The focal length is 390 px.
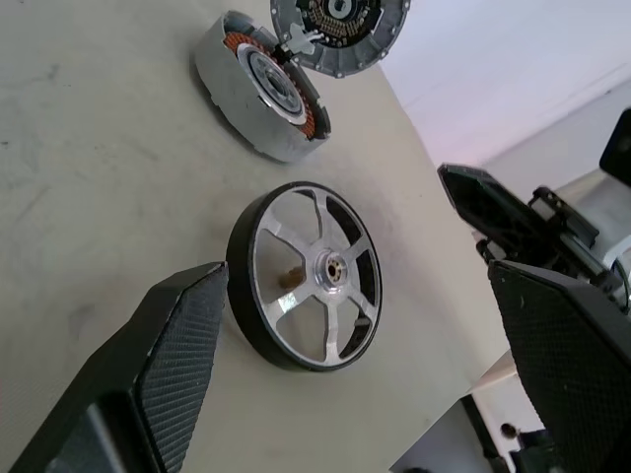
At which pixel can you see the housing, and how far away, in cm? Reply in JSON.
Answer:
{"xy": [260, 89], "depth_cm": 20.6}

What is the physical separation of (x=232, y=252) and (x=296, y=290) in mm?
33

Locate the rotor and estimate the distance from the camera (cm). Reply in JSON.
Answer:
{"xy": [305, 276], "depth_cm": 17.0}

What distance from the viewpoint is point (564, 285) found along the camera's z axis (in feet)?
0.24

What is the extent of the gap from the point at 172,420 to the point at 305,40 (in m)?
0.25

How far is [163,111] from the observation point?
179mm

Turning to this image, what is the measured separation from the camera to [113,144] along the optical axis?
0.15 metres

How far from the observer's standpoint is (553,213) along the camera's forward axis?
223mm

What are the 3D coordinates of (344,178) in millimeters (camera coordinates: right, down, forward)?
(25, -53, 327)

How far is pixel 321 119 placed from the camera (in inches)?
10.27

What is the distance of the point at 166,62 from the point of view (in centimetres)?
20.0

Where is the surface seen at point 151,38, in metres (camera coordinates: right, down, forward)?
(-0.086, -0.107, 0.200)

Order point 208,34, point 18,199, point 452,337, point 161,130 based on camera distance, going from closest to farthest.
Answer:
point 18,199
point 161,130
point 208,34
point 452,337

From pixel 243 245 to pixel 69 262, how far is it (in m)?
0.06

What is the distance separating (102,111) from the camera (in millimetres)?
150

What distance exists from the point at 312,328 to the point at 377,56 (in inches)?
7.73

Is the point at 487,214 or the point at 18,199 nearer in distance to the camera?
the point at 18,199

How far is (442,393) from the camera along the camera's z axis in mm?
281

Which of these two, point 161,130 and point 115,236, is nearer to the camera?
point 115,236
